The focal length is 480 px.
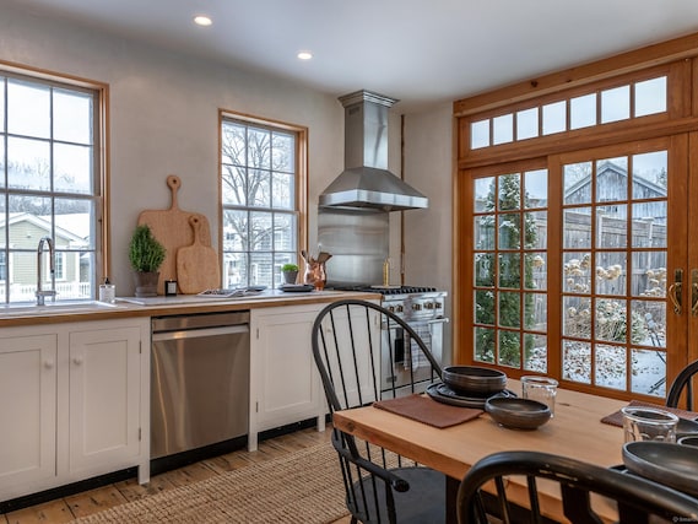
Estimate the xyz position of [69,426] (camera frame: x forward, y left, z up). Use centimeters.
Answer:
(231, 134, -79)

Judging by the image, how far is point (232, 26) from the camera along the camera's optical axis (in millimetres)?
3003

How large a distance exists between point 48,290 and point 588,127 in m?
3.91

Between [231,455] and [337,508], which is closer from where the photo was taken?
[337,508]

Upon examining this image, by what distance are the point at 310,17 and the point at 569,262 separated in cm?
263

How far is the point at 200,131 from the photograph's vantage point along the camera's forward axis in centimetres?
353

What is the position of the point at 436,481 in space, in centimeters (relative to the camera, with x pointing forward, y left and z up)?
(156, -28, -71)

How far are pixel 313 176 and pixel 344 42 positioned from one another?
1257 millimetres

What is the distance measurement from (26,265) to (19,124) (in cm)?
85

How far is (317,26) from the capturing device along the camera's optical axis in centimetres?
301

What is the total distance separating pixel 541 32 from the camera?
313cm

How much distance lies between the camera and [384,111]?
444 centimetres

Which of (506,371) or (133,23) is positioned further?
(506,371)

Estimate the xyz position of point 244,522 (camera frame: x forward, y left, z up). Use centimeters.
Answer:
(218, 47, -118)

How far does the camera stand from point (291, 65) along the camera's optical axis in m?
3.66

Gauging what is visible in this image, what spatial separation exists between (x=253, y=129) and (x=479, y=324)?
8.63 ft

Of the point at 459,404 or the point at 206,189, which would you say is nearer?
the point at 459,404

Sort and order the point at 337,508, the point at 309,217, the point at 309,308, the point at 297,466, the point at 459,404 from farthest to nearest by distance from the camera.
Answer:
the point at 309,217, the point at 309,308, the point at 297,466, the point at 337,508, the point at 459,404

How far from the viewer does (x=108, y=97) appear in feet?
10.2

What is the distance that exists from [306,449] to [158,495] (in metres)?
0.91

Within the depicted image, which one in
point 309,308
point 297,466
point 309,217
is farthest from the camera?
point 309,217

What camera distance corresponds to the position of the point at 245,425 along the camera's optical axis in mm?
2969

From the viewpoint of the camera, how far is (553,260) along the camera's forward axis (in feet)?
12.8
